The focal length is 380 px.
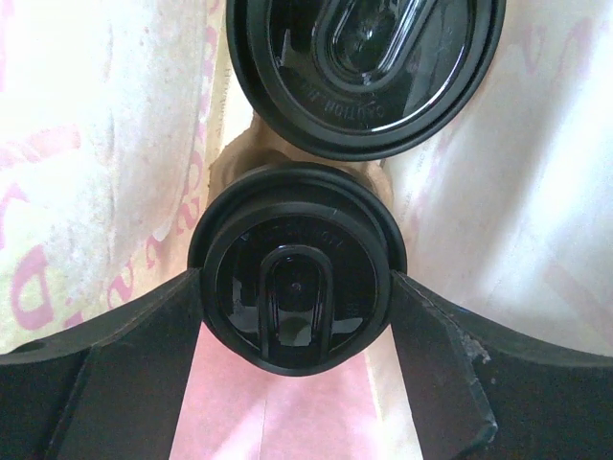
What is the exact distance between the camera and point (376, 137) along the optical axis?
141 mm

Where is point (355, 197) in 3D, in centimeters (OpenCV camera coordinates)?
(2.2, -1.4, 14.5)

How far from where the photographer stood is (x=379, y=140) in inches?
5.57

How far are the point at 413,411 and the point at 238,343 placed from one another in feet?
0.23

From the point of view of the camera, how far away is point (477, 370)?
0.253 feet

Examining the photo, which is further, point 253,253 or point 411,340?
point 253,253

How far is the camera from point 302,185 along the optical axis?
5.63 inches

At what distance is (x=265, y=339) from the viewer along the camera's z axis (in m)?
0.15

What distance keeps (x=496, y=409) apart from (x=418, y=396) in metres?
0.05

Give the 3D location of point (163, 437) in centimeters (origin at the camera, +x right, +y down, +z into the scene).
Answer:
(-3.9, 5.9, 10.8)

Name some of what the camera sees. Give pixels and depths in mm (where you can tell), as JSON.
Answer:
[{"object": "takeout coffee", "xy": [294, 273], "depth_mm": 144}, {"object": "paper bag", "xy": [96, 144]}]

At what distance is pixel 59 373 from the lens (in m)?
0.06

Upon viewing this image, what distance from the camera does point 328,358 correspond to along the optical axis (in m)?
0.15

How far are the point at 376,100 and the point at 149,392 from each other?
119mm

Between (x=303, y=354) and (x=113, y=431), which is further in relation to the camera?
(x=303, y=354)

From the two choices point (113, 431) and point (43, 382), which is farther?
point (113, 431)

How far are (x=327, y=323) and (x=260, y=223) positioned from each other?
0.05 meters

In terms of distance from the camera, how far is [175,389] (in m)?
0.12
